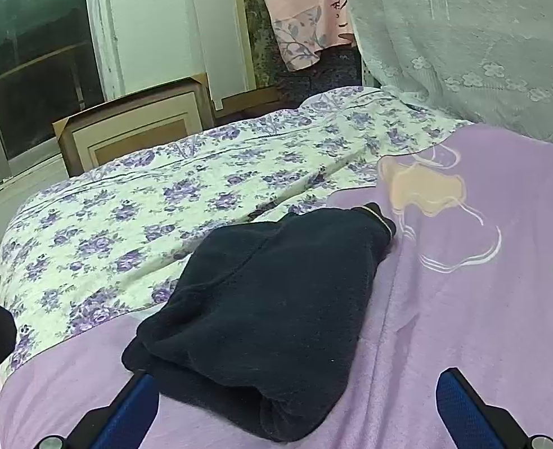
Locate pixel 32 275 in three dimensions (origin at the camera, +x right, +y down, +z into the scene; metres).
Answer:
(-0.332, 0.054, 0.380)

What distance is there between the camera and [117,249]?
41.2 cm

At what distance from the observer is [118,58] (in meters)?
1.195

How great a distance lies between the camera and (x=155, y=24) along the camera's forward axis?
1198 mm

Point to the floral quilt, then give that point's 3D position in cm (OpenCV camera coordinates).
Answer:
(162, 225), at (-15.6, -0.2, 45.5)

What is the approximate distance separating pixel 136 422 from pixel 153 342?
15.3cm

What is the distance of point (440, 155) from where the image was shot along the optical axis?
1.852 ft

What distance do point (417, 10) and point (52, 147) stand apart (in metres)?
1.349

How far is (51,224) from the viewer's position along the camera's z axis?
0.488 m

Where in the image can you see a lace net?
[550, 17]

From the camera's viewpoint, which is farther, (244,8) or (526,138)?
(244,8)

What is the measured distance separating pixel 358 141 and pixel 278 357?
54.8 cm

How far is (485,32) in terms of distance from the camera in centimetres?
57.2

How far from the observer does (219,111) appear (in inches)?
57.17

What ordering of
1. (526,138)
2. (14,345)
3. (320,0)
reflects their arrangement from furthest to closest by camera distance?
(320,0), (526,138), (14,345)

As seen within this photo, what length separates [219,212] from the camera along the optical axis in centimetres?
46.7

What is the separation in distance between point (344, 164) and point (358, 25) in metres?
0.609

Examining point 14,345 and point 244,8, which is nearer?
point 14,345

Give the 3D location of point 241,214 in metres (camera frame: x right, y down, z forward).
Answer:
(-0.045, -0.014, 0.444)
